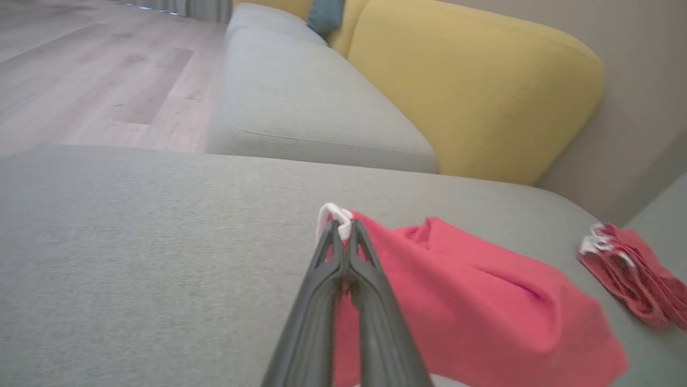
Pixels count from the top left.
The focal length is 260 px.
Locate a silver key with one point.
not found

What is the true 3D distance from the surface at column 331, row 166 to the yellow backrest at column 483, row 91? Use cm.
47.2

